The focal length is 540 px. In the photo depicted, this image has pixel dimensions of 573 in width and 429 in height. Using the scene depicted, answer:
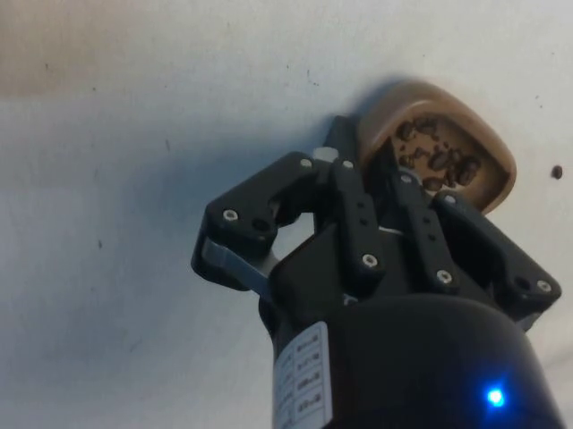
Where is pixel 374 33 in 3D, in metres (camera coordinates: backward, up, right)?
(-0.240, 0.084, 0.037)

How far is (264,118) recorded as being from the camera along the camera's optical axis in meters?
0.258

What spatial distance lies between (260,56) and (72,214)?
0.410 ft

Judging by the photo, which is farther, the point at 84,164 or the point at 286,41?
the point at 84,164

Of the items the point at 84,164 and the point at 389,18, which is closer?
the point at 389,18

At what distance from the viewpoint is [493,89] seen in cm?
26.6

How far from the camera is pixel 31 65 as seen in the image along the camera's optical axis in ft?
0.747

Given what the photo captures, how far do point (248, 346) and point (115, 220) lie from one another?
0.130 m

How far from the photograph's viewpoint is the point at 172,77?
0.784 ft

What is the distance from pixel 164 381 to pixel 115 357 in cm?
4.0

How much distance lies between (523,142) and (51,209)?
244mm

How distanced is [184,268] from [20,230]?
86 millimetres

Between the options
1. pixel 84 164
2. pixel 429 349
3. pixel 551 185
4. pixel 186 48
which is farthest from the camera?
pixel 551 185

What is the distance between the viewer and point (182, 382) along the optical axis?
1.228 feet

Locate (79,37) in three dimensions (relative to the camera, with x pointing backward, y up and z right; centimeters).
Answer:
(-22.3, 7.6, -8.5)

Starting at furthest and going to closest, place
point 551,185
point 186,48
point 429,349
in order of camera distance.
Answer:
1. point 551,185
2. point 186,48
3. point 429,349

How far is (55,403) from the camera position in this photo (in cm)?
36.8

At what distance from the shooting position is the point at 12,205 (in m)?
0.268

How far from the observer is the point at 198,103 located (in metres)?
0.248

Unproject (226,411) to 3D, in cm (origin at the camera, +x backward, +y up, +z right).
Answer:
(-40.3, -13.9, -4.7)

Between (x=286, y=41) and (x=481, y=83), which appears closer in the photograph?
(x=286, y=41)

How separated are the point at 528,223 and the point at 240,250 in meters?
0.232

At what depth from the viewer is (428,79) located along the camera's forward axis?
257 millimetres
